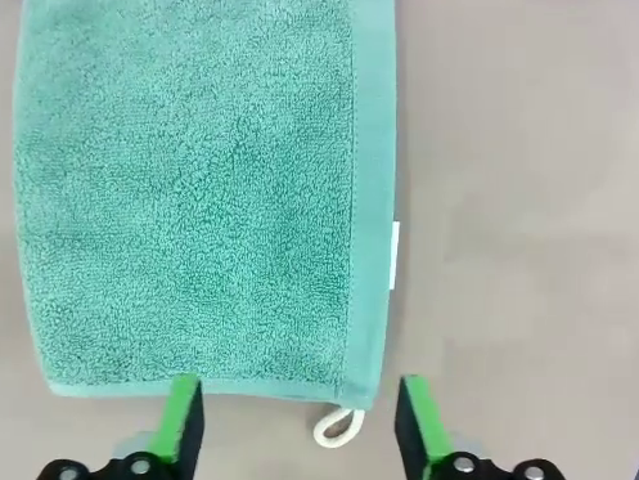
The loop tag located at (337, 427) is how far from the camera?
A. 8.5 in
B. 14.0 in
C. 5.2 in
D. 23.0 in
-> A. 8.5 in
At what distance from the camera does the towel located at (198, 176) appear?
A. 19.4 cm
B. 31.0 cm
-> A. 19.4 cm
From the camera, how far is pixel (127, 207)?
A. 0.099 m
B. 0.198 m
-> B. 0.198 m
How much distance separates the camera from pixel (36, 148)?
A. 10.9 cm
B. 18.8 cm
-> B. 18.8 cm
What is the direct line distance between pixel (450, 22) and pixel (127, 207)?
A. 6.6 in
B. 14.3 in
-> A. 6.6 in
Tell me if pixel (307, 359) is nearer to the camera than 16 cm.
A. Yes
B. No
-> B. No
